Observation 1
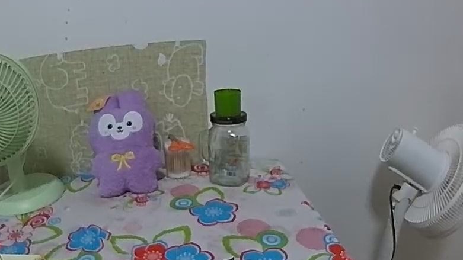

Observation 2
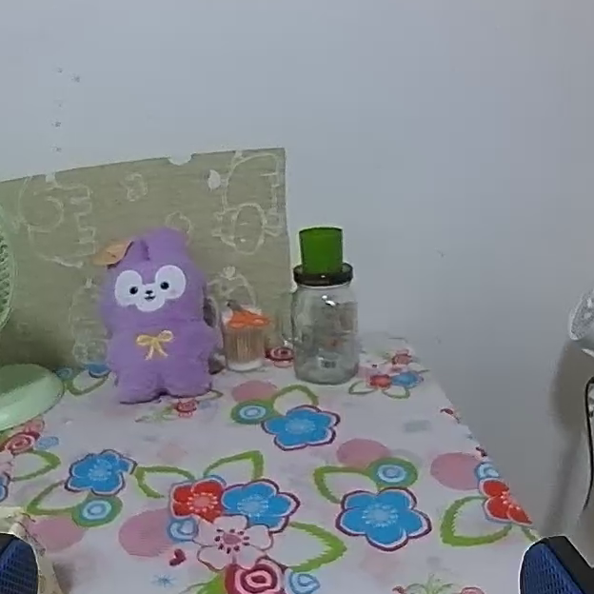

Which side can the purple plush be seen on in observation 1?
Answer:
left
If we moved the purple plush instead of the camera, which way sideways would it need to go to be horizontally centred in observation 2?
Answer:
right
